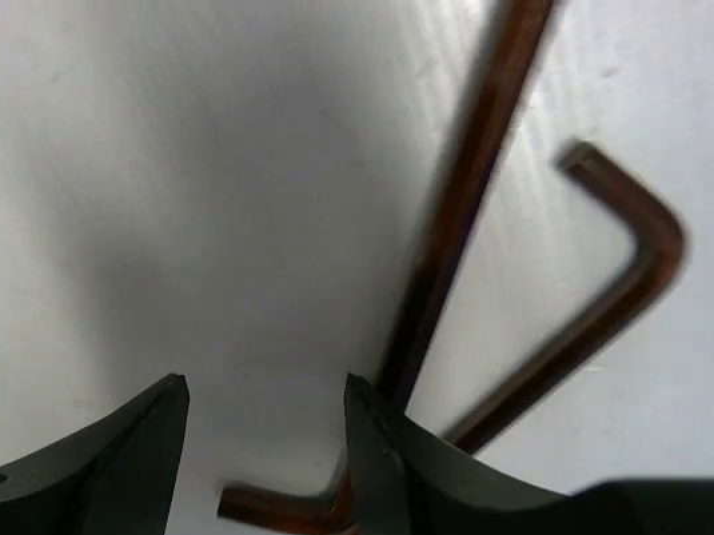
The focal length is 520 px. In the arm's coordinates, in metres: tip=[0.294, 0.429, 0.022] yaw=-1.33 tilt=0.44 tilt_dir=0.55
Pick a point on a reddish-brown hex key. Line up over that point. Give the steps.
Reddish-brown hex key: pixel (658, 239)
Going straight down, the gripper lands at: (268, 376)
Error right in the image ≈ 0.093 m
Error up in the image ≈ 0.047 m
Image right, in the arm's axes = (cos(yaw), sin(yaw)) = (cos(-1.33), sin(-1.33)) = (0.238, -0.971)
Image up, in the arm's axes = (-sin(yaw), cos(yaw)) = (0.971, 0.238)
Move = error right * image right + error up * image up = 0.093 * (0.238, -0.971) + 0.047 * (0.971, 0.238) = (0.068, -0.079) m
Target = tip + move = (0.294, 0.429) + (0.068, -0.079) = (0.362, 0.350) m
Distance to move = sqrt(0.068^2 + (-0.079)^2) = 0.104 m
Lined up already (within 0.02 m)? 0.104 >= 0.02, so no
